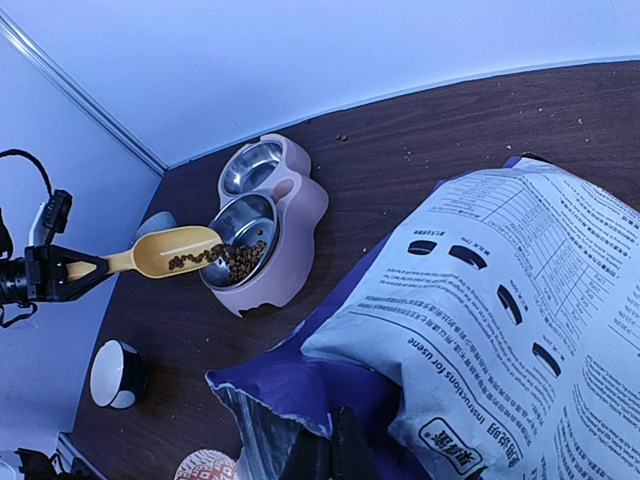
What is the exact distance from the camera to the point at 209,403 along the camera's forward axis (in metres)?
0.386

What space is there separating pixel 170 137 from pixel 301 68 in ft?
1.292

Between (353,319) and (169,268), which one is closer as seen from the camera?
(353,319)

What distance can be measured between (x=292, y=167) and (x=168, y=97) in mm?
384

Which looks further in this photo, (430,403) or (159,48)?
(159,48)

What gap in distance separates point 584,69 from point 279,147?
50.6 centimetres

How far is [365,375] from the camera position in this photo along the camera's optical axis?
0.348 ft

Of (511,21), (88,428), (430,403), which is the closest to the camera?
(430,403)

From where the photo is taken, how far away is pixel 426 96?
1.617ft

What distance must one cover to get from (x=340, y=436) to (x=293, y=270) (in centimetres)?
33.6

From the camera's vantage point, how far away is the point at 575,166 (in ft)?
1.032

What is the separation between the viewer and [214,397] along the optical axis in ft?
1.276

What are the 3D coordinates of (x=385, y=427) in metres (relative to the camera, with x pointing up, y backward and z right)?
(-0.064, -0.101, 0.020)

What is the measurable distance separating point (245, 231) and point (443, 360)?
1.309 ft

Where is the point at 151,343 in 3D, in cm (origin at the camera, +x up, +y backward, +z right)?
(-17.7, -49.9, -29.0)

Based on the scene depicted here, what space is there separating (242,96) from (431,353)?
631mm

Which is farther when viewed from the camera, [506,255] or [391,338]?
[506,255]

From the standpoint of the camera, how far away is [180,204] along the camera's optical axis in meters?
0.680

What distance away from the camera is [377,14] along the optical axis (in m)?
0.433

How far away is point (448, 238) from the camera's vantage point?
0.497 ft

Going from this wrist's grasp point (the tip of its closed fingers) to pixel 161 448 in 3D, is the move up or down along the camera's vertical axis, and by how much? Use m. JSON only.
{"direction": "down", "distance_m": 0.246}

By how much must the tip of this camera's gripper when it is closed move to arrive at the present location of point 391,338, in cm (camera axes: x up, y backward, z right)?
(1.9, -2.3, 2.2)

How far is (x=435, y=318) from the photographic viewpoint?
120 millimetres

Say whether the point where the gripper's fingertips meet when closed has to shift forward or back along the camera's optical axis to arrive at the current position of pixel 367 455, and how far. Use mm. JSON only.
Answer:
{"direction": "back", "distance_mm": 28}

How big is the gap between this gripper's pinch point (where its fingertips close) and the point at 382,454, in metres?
0.025

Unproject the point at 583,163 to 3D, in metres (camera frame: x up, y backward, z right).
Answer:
(0.087, -0.311, 0.303)

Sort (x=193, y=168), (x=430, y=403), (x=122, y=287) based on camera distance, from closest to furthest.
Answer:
(x=430, y=403)
(x=122, y=287)
(x=193, y=168)
